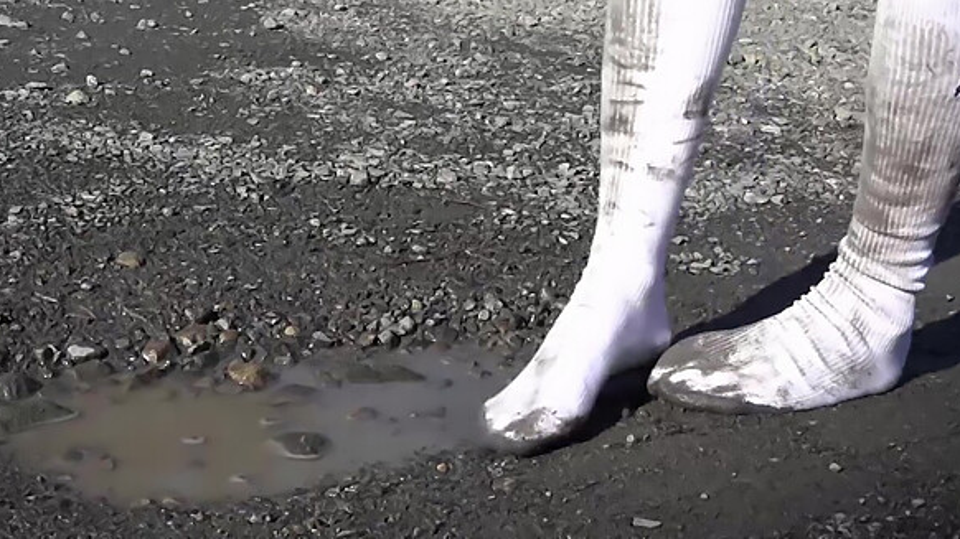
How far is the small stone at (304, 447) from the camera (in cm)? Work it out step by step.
Endpoints: (272, 443), (331, 443)
Real size ≈ 7.7 cm
Size in pixels = 331 - 272 = 59 px
Focal length ≈ 1640 px
Distance = focal length * real size / size in pixels = 1640 * 7.7 / 59 = 214.0 cm
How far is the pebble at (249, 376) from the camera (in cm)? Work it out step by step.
Endpoints: (225, 367), (268, 380)
Real size ≈ 6.3 cm
Size in pixels = sqrt((268 - 225)^2 + (380 - 367)^2) = 45 px
Distance = focal length * real size / size in pixels = 1640 * 6.3 / 45 = 229.6 cm
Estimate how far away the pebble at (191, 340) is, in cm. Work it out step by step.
Endpoints: (176, 343), (208, 325)
Real size ≈ 5.4 cm
Size in pixels = sqrt((208 - 176)^2 + (343 - 325)^2) = 37 px
Distance = focal length * real size / size in pixels = 1640 * 5.4 / 37 = 239.4 cm
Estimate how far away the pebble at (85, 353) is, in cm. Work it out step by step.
Endpoints: (65, 352), (105, 352)
Real size ≈ 5.8 cm
Size in pixels = 105 - 65 = 40 px
Distance = focal length * real size / size in pixels = 1640 * 5.8 / 40 = 237.8 cm
